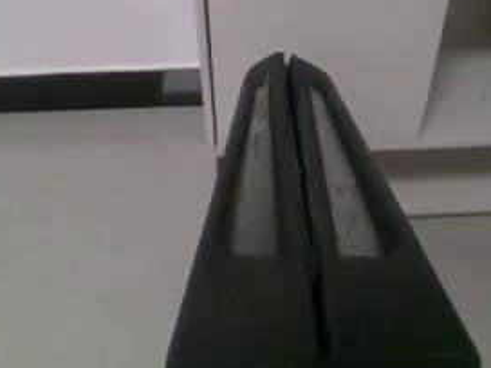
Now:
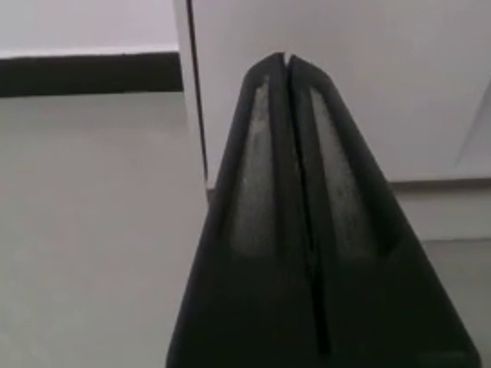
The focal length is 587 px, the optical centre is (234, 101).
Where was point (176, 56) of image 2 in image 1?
[194, 70]
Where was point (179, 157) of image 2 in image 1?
[192, 154]
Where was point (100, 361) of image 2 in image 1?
[127, 311]
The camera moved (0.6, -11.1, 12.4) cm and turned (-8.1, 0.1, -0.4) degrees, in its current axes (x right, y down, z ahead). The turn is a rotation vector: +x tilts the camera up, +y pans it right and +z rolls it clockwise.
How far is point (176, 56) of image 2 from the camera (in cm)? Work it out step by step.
Match in image 1: (194, 70)
Lens distortion: small
Without the rotation = (194, 70) rotated by (8.1, -0.1, 0.4) degrees = (193, -15)
Parallax in y = -15 - 56 = -71 px
Pixels from centre = -15 - 101 = -116 px
Depth = (focal length * move down - pixels from centre * move ahead) / parallax = (587 * (-11.1) - (-116) * 12.4) / (-71) = (-6515.7 - (-1438.4)) / (-71) = -5077.3 / (-71) = 71.5 cm
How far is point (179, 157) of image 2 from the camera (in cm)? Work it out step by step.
Match in image 1: (192, 154)
Lens distortion: small
Without the rotation = (192, 154) rotated by (8.1, -0.1, 0.4) degrees = (191, 71)
Parallax in y = 71 - 157 = -86 px
Pixels from centre = 71 - 101 = -30 px
Depth = (focal length * move down - pixels from centre * move ahead) / parallax = (587 * (-11.1) - (-30) * 12.4) / (-86) = (-6515.7 - (-372)) / (-86) = -6143.7 / (-86) = 71.4 cm
